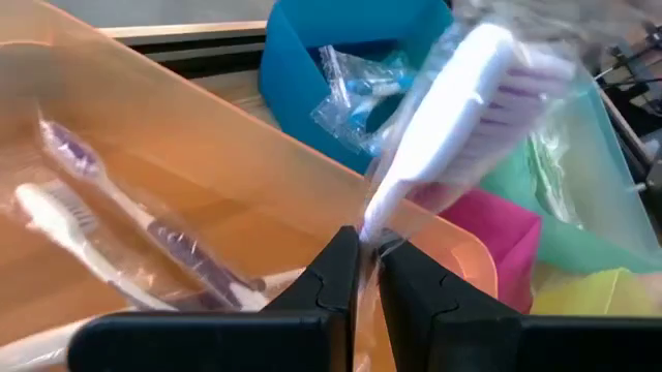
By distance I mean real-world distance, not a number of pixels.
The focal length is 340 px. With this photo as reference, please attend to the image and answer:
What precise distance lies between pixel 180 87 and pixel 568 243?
1.006ft

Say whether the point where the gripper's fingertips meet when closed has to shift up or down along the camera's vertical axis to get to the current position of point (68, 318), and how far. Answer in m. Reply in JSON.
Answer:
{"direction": "down", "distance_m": 0.034}

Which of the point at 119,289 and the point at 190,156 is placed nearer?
the point at 119,289

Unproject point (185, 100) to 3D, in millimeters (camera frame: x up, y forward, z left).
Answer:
(40, 152, 67)

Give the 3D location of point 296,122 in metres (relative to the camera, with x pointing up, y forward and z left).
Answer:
(0.040, 0.203, 0.022)

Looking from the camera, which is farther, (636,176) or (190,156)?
(636,176)

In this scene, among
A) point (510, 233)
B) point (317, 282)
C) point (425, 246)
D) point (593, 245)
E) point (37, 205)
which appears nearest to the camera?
point (317, 282)

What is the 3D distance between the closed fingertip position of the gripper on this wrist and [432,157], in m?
0.042

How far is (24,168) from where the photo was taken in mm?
138

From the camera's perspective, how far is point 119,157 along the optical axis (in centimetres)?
17.1

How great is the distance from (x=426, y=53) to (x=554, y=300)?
0.794ft

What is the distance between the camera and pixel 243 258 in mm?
183

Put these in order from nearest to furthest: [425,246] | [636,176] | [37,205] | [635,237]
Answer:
[37,205] < [425,246] < [635,237] < [636,176]

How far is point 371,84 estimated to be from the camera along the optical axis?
193 millimetres

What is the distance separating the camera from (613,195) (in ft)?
1.145

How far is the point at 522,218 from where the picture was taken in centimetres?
23.2

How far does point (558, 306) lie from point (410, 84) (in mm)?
207

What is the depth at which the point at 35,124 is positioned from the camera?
14.3 centimetres

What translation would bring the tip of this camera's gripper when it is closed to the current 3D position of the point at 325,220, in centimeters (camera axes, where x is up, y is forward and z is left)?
(0.0, 9.5, 1.5)

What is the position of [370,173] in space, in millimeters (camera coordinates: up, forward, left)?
(8, 178, -20)

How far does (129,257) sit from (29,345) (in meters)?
0.043

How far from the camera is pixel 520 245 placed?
22.2cm

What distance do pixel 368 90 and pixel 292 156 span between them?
2.31 inches

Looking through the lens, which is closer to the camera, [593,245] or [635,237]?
[593,245]

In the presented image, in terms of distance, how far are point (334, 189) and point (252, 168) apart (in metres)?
0.046

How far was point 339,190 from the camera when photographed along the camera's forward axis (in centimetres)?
18.1

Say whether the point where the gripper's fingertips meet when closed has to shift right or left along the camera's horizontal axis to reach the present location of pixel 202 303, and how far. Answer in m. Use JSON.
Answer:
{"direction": "left", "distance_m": 0.070}
